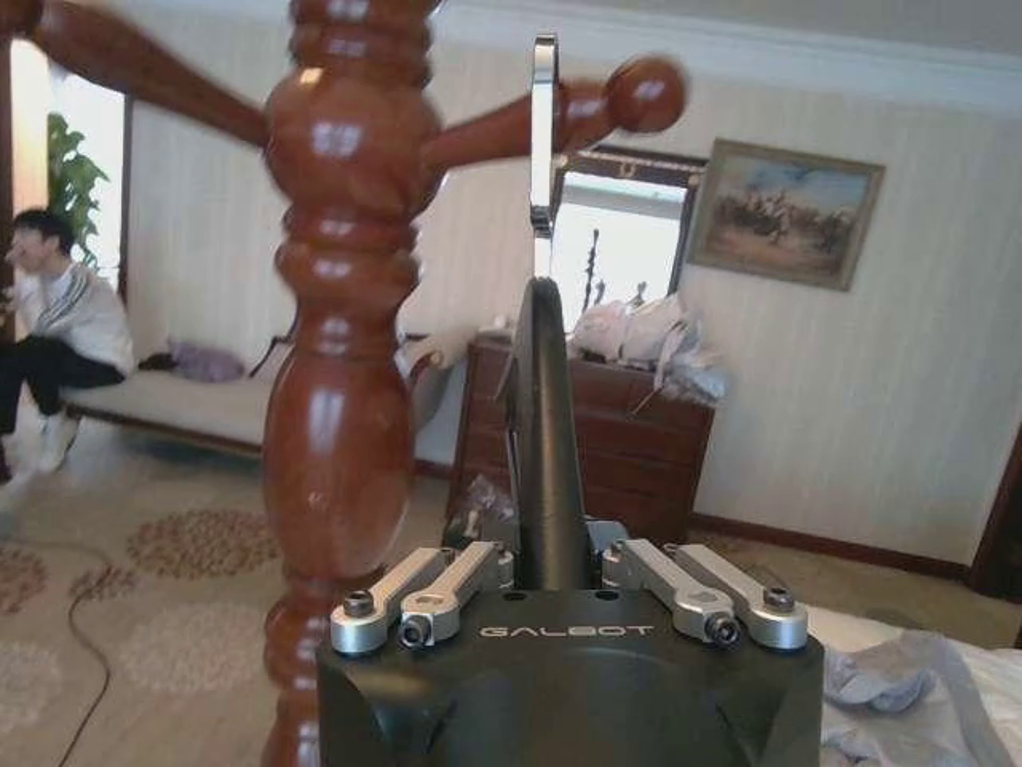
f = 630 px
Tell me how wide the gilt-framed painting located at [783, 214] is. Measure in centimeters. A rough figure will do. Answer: That'd be about 82 cm.
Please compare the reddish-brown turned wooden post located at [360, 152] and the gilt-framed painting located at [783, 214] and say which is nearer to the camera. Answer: The reddish-brown turned wooden post, it seems.
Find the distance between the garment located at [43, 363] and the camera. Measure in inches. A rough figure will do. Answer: Estimated at 110 in.
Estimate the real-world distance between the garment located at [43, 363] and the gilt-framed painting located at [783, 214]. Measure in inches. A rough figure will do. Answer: Looks like 139 in.
